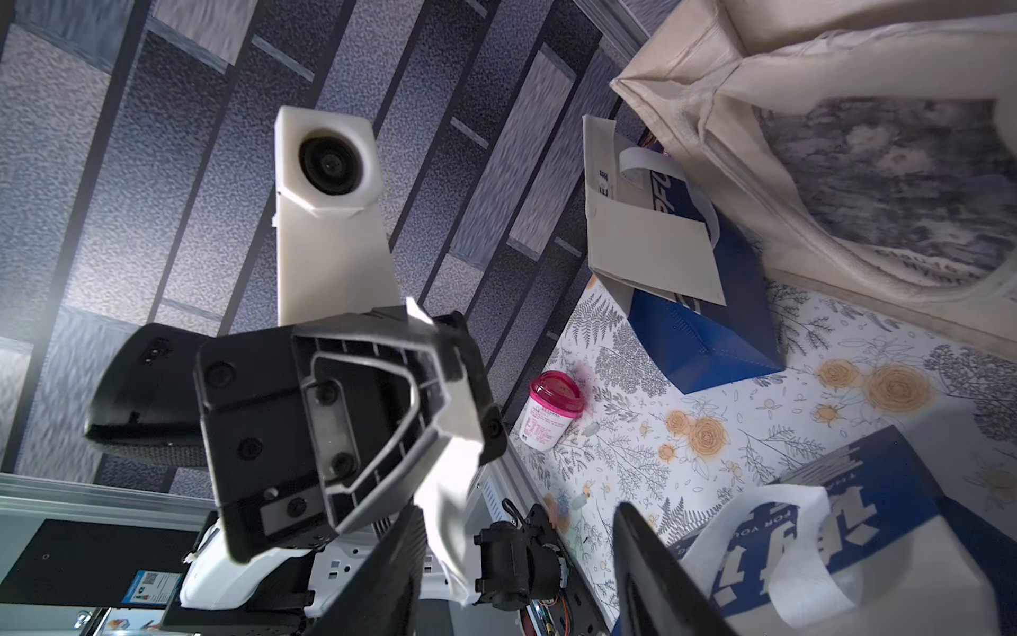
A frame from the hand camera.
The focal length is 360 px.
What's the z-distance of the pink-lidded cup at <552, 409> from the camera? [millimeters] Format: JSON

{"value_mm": 569}

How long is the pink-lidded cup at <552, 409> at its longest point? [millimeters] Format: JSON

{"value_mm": 131}

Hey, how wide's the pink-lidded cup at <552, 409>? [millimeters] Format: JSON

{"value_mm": 81}

